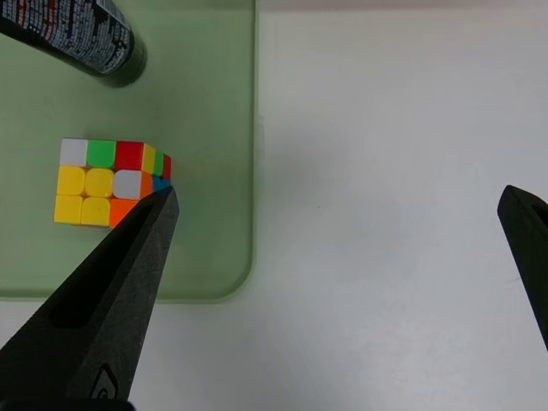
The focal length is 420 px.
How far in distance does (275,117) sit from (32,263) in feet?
0.715

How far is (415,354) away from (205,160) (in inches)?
8.47

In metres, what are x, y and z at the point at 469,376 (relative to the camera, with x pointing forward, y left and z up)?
(0.297, -0.144, -0.126)

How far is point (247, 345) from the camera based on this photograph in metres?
0.314

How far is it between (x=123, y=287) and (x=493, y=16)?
353 mm

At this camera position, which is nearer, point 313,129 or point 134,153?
point 134,153

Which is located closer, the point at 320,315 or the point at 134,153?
the point at 134,153

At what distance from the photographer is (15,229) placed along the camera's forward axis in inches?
13.28

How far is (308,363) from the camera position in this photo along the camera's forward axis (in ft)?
1.014

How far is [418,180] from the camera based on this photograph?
314 millimetres

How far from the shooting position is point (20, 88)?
34.7 cm

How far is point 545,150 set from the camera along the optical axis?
30.8 centimetres

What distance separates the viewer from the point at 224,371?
314 millimetres

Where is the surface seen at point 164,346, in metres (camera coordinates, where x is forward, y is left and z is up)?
(0.320, 0.082, -0.107)

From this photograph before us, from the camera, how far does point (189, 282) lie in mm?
322

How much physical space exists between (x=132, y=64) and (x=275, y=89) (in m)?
0.108

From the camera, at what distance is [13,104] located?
34.6 cm

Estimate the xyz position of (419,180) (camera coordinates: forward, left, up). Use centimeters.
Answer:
(31.4, -11.1, 1.9)

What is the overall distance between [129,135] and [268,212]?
0.407 feet

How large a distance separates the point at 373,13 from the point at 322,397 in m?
0.296

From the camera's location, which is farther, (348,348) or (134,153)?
(348,348)
